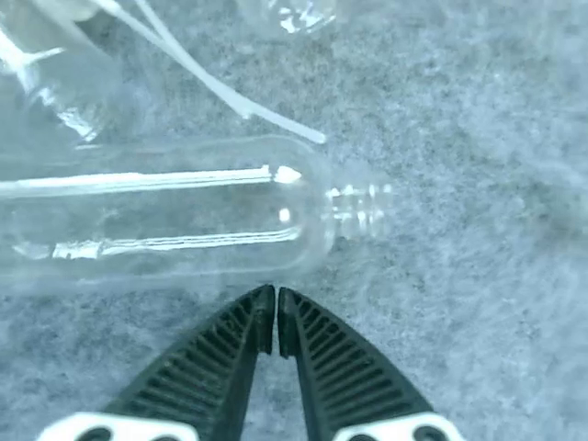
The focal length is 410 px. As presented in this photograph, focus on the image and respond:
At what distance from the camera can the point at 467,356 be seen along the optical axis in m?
0.129

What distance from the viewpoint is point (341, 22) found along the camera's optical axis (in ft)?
0.481

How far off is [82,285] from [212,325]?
58 millimetres

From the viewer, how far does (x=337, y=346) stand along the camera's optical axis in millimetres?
101

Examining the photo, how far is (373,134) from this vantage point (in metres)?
0.140

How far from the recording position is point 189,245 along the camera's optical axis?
137mm

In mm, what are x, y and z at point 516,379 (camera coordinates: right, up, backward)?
(65, -49, -127)

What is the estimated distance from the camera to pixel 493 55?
0.143 metres

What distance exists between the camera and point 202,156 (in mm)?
141

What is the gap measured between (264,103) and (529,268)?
0.337 feet

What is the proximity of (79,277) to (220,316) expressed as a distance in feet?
0.190

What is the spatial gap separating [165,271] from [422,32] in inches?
4.72

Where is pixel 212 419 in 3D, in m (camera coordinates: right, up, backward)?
(-0.018, -0.038, -0.079)

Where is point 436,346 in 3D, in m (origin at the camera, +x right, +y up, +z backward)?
(0.041, -0.039, -0.130)

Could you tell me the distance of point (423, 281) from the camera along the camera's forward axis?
13.3cm

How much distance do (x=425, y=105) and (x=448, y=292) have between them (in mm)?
63

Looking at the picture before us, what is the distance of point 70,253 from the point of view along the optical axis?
138 mm

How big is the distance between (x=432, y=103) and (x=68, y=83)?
0.419 feet
